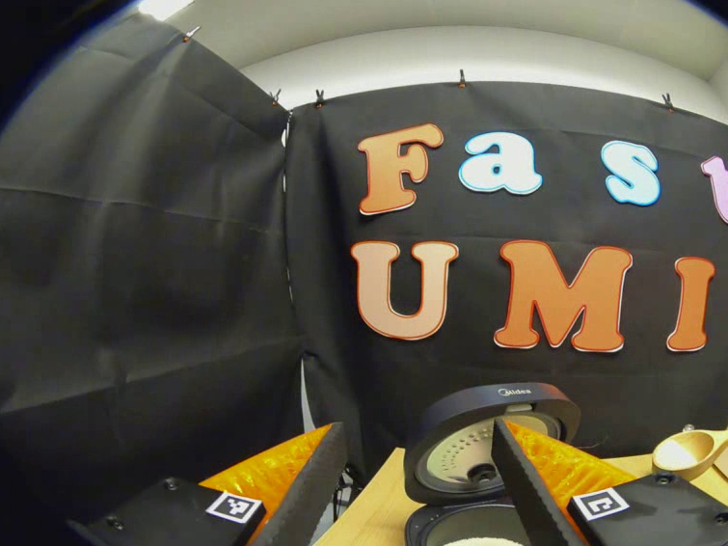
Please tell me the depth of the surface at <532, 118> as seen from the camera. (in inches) ~27.9 in
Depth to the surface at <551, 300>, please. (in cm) ~66.3 cm
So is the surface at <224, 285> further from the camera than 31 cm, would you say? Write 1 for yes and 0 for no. 1
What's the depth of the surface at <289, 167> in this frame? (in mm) ~1058 mm
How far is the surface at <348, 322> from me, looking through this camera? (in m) ~0.997 m
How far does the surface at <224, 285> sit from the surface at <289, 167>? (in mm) ~567 mm
